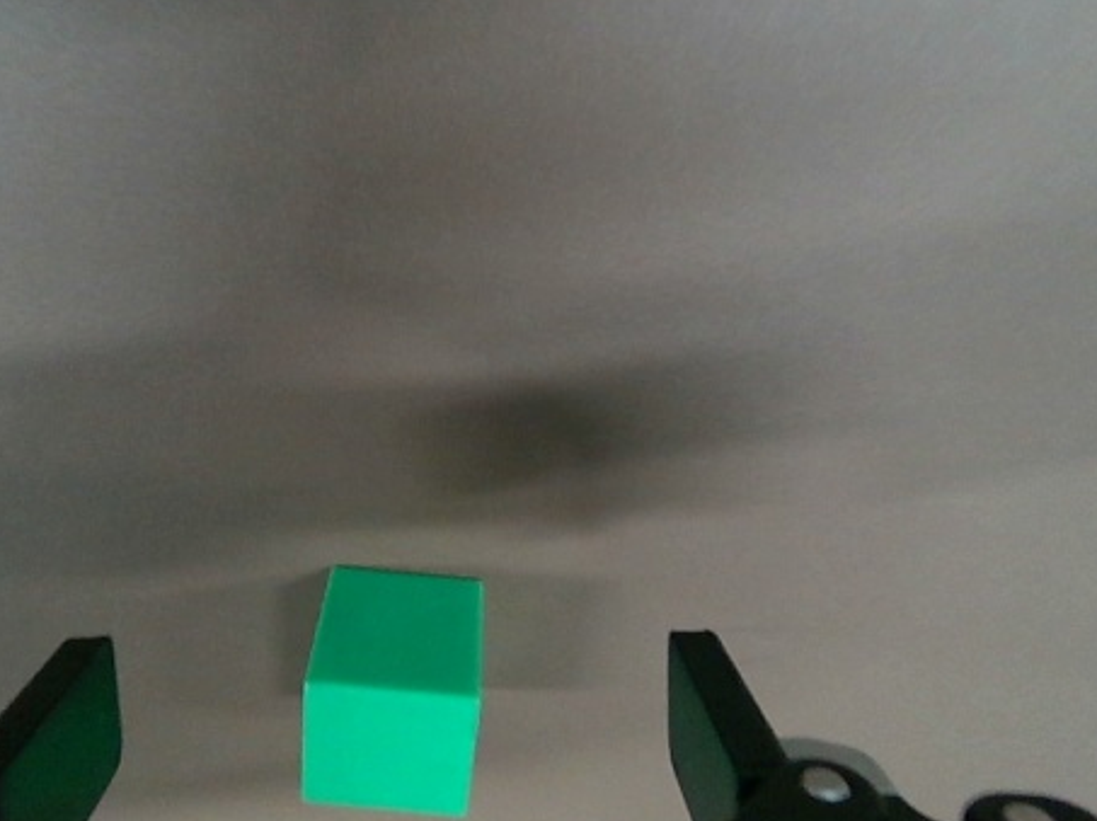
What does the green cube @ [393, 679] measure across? 3.6 centimeters
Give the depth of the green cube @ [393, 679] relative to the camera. 19.8 centimeters
